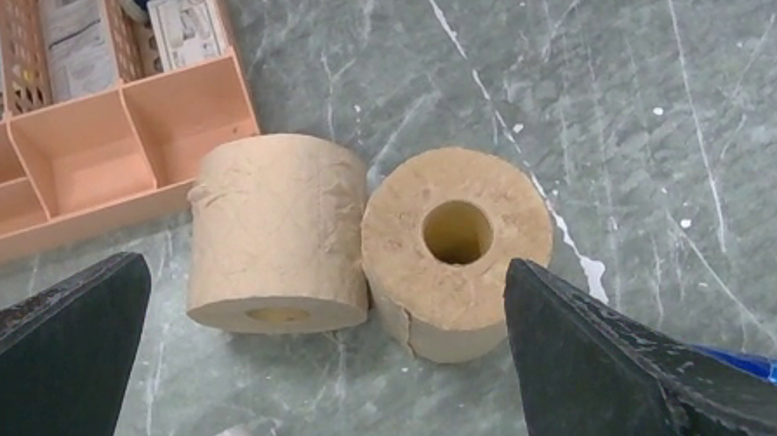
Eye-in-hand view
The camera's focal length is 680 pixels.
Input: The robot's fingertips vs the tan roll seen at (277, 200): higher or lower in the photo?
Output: Lower.
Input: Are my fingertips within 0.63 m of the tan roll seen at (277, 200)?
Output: Yep.
